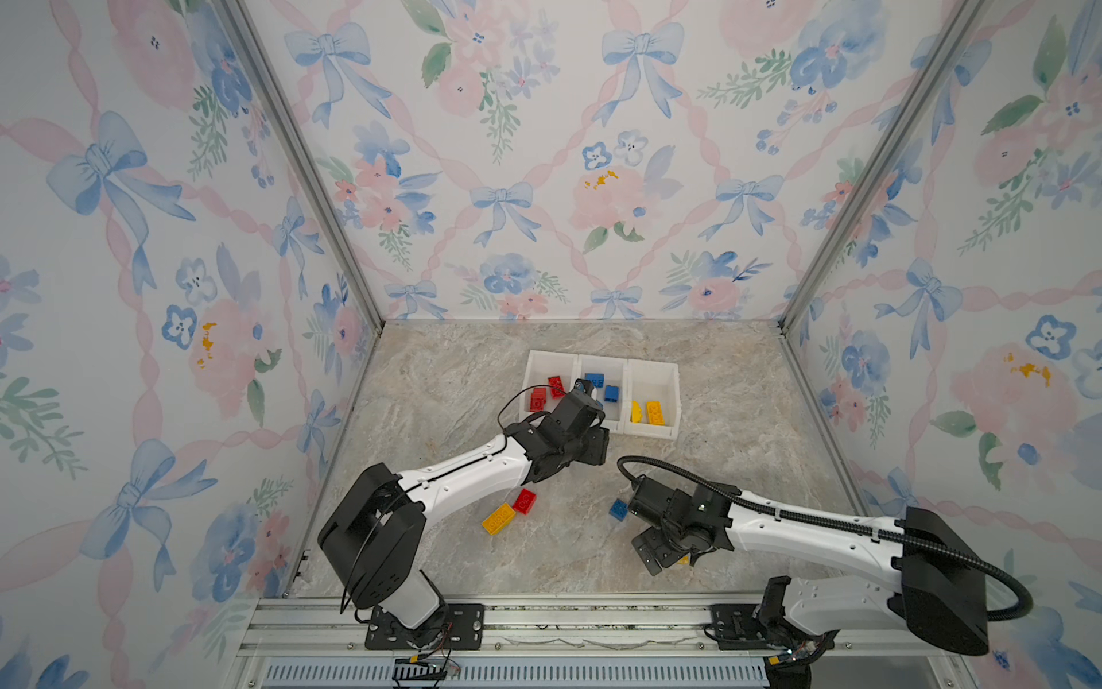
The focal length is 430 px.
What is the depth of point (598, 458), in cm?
75.9
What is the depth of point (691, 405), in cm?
106.3
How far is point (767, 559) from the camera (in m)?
0.832
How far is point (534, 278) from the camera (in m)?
1.155
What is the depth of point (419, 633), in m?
0.645
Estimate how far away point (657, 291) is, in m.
1.202
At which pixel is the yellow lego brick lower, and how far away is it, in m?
(503, 515), 0.867 m
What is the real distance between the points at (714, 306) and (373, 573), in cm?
108.9
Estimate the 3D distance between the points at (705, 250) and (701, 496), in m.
0.715
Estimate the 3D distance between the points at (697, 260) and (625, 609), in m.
0.826
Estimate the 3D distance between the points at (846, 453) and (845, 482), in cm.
10.1
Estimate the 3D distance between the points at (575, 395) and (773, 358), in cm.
74.4
